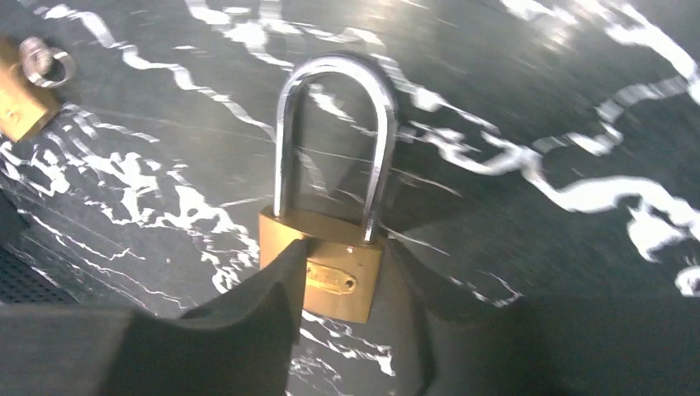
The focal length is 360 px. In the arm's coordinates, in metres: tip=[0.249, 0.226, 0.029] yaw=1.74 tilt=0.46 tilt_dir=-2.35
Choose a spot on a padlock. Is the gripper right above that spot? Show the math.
Padlock: pixel (330, 276)
Where the gripper would land: (334, 238)
Gap right in the image ≈ -0.001 m
Gap up in the image ≈ -0.018 m
Image right, in the arm's axes = (cos(yaw), sin(yaw)) = (cos(1.74), sin(1.74)) = (-0.168, 0.986)
Image up, in the arm's axes = (-sin(yaw), cos(yaw)) = (-0.986, -0.168)
Move = gap right × image right + gap up × image up = -0.001 × (-0.168, 0.986) + (-0.018) × (-0.986, -0.168) = (0.018, 0.002) m
Goal = tip + move = (0.249, 0.226) + (0.018, 0.002) = (0.267, 0.228) m
Length of the move = √(0.018² + 0.002²) = 0.018 m
Lined up (within 0.02 m)? 0.018 < 0.02, so yes
